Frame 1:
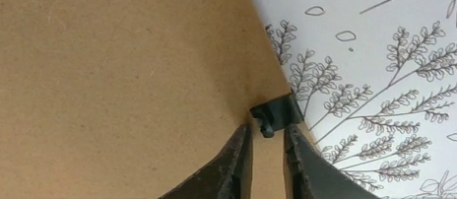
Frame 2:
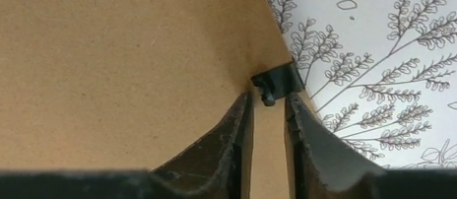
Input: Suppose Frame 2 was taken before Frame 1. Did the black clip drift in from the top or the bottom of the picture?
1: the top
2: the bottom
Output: 1
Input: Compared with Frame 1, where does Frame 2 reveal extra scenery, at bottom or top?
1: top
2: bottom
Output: 2
